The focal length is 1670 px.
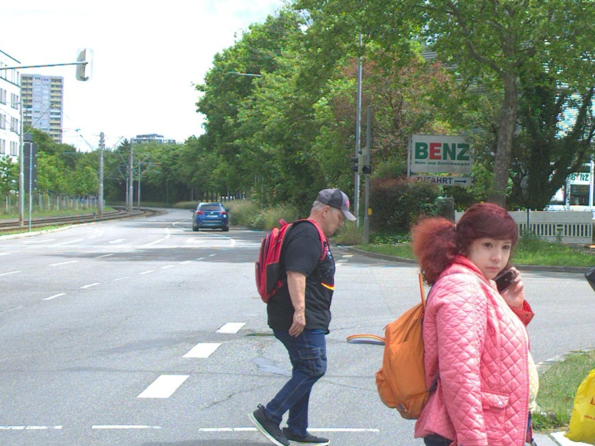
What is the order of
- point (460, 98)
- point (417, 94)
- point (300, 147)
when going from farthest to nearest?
point (300, 147), point (417, 94), point (460, 98)

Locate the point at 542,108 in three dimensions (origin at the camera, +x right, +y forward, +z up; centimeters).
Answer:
(773, 5253, 359)

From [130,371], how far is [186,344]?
93.3 inches

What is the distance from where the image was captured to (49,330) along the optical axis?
1908 cm

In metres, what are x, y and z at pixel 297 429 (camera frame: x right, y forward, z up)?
(0.00, 10.25, -1.26)

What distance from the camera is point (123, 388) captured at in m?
13.4

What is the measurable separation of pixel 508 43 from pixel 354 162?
14.7 meters

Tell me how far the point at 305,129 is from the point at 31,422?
58693 millimetres

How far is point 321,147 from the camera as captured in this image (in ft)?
215

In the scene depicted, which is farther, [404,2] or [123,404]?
[404,2]

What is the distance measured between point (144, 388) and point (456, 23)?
34354 mm

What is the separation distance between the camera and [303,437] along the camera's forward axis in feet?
33.7

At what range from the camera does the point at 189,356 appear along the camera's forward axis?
1593 cm

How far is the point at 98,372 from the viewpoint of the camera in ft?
47.5

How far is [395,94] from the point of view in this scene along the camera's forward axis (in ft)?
195

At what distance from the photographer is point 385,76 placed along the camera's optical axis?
5845cm

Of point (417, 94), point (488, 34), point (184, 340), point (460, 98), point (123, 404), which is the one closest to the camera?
point (123, 404)

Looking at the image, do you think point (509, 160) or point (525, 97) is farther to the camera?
point (509, 160)

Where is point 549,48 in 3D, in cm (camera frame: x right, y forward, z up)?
(700, 4621, 480)

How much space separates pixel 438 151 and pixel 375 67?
4.48m

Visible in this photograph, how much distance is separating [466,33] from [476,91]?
2.19 meters

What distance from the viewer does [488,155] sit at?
54982 millimetres
